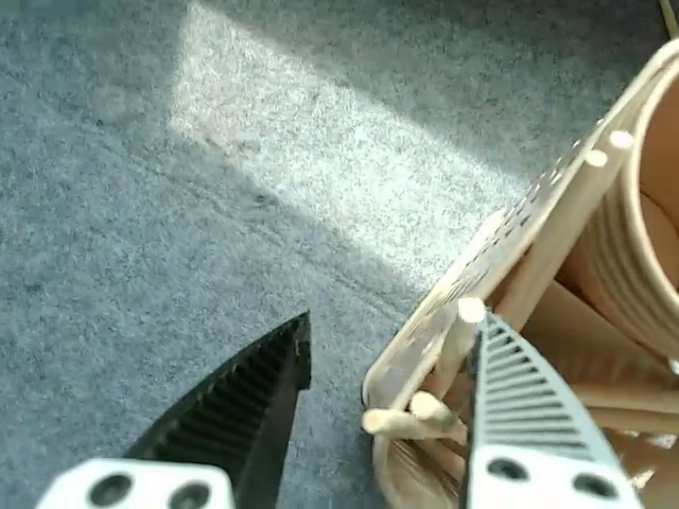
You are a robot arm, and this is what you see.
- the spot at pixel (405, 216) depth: 11.1 in.
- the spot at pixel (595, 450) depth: 3.1 in.
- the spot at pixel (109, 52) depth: 11.8 in.
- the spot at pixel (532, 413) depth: 3.5 in.
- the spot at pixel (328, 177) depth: 11.3 in.
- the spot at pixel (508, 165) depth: 11.3 in.
